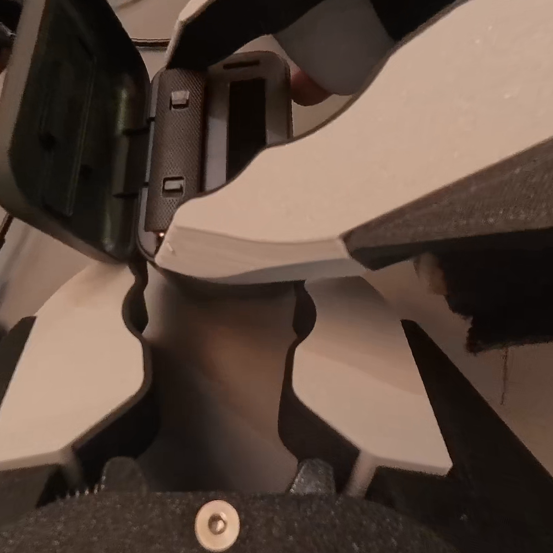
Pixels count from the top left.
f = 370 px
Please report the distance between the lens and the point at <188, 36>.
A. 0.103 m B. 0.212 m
A
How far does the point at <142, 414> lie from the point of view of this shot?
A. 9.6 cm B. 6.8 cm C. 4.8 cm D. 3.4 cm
B
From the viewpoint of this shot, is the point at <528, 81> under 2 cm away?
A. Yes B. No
B
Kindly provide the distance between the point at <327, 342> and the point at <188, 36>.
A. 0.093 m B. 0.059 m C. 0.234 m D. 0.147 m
A
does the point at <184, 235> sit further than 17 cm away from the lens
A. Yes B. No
B
